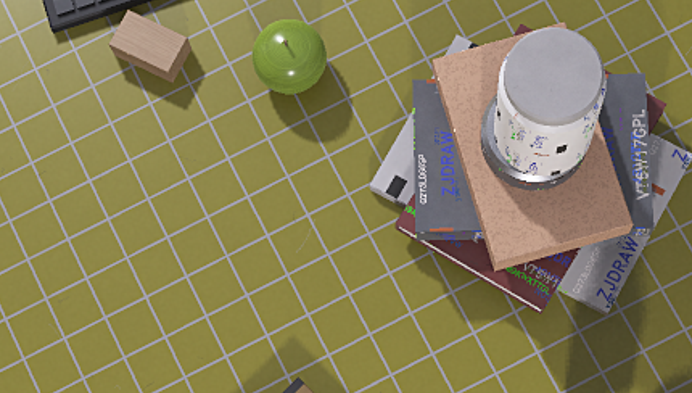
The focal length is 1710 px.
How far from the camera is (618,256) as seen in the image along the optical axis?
56.41 inches

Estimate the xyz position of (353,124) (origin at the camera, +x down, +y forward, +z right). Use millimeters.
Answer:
(-62, 1489, 6)

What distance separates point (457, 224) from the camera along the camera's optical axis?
1.40 m

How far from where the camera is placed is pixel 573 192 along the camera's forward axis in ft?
4.49

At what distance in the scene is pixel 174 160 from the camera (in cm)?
148.9

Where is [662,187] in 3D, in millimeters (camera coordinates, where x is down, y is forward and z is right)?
(-7, 1446, 265)

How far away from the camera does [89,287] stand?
1464 millimetres

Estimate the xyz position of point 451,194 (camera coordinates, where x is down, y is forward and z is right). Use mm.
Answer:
(-2, 1405, 86)

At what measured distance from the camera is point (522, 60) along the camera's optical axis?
3.982 feet

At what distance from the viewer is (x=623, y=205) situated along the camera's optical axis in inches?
53.65

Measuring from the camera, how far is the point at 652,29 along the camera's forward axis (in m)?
1.50

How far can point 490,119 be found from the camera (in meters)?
1.35
